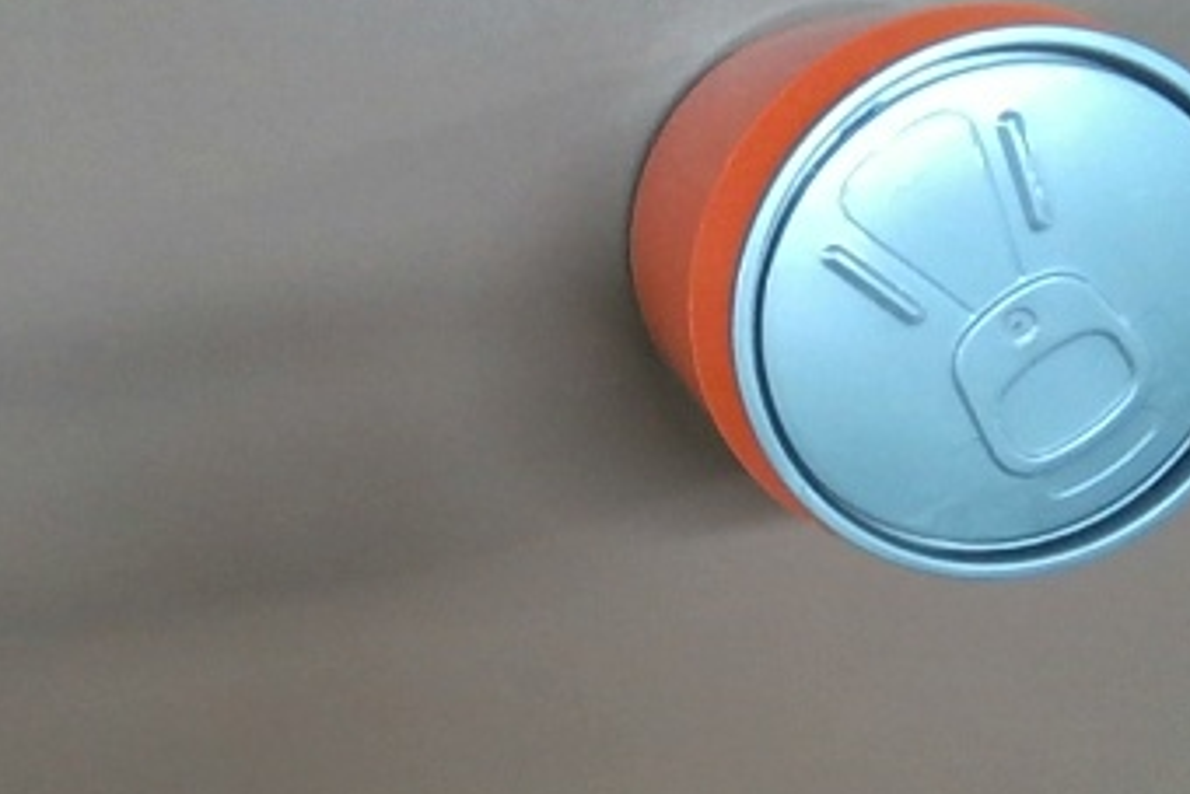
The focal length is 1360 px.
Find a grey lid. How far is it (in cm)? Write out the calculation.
Pixel: (1009, 302)
Edges: (878, 79), (1145, 523)
Size in the image = sqrt((1145 - 878)^2 + (523 - 79)^2) = 518 px
Real size: about 16.0 cm
Distance = focal length * real size / size in the image = 1360 * 16.0 / 518 = 42.0 cm
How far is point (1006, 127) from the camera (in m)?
0.38
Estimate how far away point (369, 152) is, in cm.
58.2
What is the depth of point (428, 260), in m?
0.60
